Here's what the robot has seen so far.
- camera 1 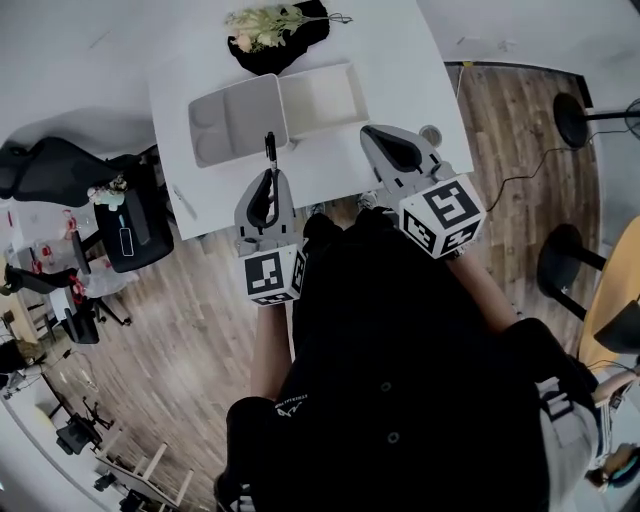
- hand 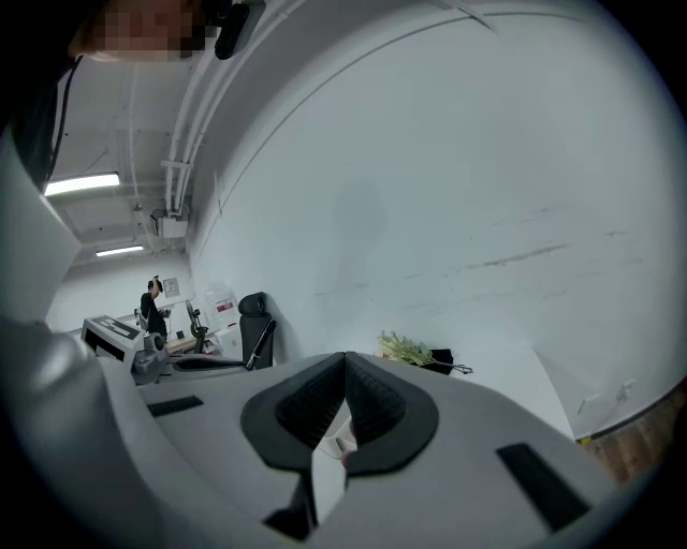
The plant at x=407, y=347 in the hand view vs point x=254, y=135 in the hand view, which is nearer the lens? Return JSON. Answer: {"result": "plant at x=407, y=347 in the hand view"}
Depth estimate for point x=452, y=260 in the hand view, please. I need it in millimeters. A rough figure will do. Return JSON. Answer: {"result_mm": 456}
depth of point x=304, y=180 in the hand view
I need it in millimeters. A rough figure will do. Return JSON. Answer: {"result_mm": 757}
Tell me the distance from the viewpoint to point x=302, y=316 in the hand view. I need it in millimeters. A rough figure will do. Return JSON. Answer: {"result_mm": 924}
